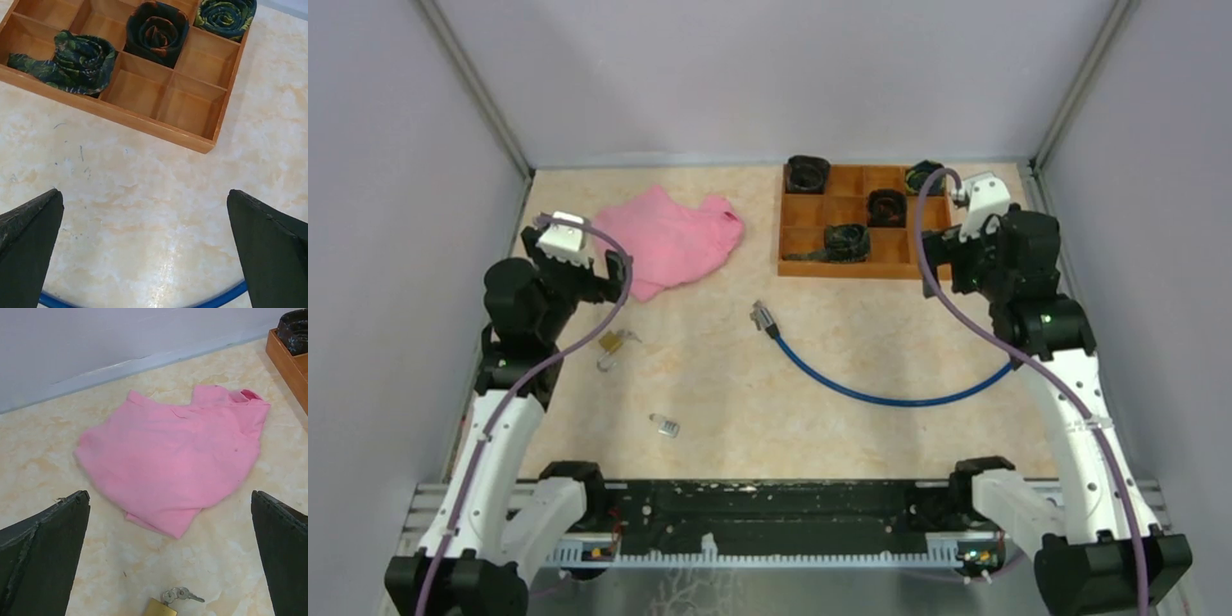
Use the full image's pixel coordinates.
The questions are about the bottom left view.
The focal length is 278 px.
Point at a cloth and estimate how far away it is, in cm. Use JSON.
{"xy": [176, 463], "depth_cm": 41.6}
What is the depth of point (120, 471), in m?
0.43
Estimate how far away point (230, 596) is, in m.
0.35
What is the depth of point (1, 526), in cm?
44.3
